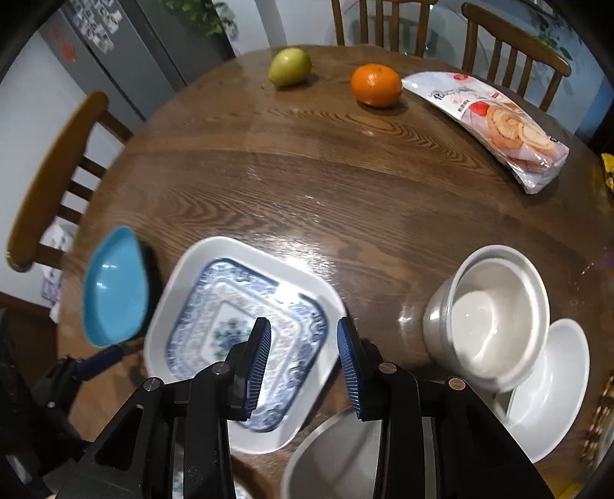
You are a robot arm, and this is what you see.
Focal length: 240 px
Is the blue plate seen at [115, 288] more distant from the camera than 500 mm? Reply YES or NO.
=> NO
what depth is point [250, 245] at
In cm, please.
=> 20.0
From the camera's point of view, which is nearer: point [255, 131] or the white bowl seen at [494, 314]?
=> white bowl seen at [494, 314]
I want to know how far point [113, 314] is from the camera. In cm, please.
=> 20.3
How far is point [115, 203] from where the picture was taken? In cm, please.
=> 26.7
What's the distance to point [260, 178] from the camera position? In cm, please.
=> 22.2
